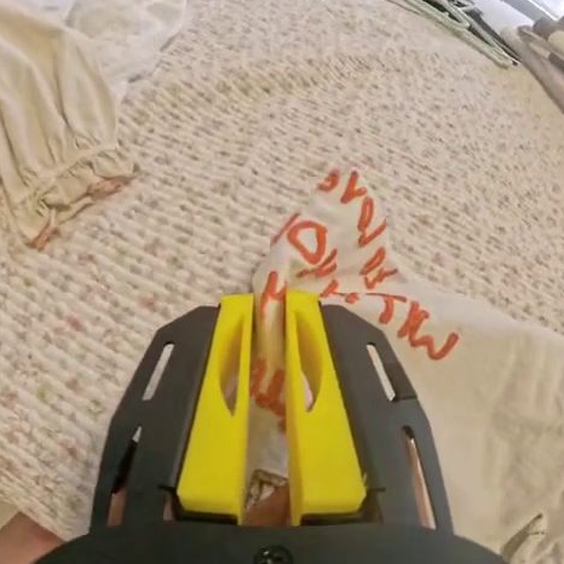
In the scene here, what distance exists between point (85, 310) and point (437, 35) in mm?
877

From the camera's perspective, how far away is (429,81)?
1.674 ft

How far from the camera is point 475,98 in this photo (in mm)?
526

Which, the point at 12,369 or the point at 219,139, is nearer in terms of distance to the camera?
the point at 12,369

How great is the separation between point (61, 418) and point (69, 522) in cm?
8.3

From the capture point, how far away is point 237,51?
1.415 feet

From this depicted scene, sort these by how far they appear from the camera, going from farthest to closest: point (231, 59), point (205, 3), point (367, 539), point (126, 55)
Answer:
point (205, 3) → point (231, 59) → point (126, 55) → point (367, 539)

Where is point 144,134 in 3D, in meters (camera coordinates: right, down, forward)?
(-0.148, -0.161, 0.333)

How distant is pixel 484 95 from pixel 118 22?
2.117 ft

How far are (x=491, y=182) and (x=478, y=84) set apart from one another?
0.308 metres

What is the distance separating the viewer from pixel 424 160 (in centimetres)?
40.7

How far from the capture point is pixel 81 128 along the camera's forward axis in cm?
28.4

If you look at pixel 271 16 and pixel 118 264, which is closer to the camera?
pixel 118 264

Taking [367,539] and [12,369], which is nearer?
[367,539]

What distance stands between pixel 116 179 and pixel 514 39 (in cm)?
108.5

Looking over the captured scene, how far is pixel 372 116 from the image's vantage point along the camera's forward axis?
42.5 cm

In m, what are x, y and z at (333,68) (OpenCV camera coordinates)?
(0.079, -0.325, 0.457)

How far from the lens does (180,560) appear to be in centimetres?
4.1

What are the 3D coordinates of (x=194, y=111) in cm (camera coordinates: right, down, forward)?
(-10.1, -19.9, 36.1)

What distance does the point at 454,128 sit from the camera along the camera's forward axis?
46.1 centimetres

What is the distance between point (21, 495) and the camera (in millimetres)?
183

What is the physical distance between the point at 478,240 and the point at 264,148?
0.271 metres

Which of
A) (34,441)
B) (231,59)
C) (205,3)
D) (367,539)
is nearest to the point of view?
(367,539)
